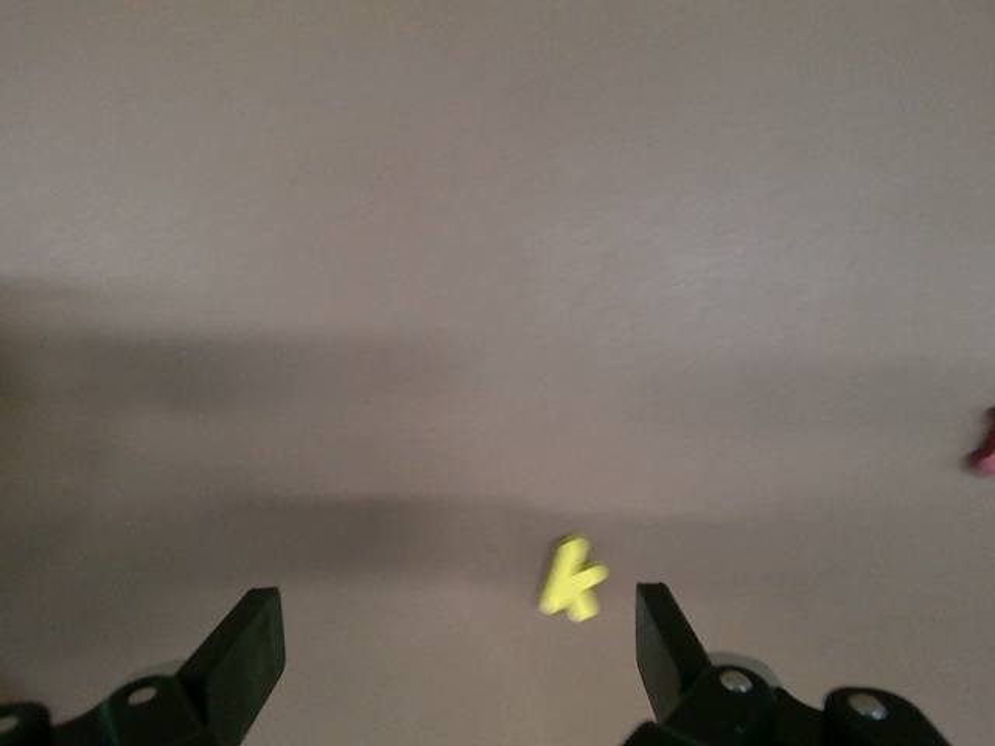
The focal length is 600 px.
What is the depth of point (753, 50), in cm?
25.6
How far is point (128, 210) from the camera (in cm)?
24.6
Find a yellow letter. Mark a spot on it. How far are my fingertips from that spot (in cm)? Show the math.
Where the fingertips would meet: pixel (461, 594), depth: about 16.4 cm
Yellow letter: pixel (571, 582), depth: about 26.8 cm
Ahead = object depth - fingertip depth = 26.8 - 16.4 = 10.4 cm
Right of the fingertips: about 4.2 cm
Down from the fingertips: about 3.2 cm
Total distance = sqrt(ahead^2 + right^2 + down^2) = sqrt(10.4^2 + 4.2^2 + 3.2^2) = 11.7 cm
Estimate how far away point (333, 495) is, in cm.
26.2
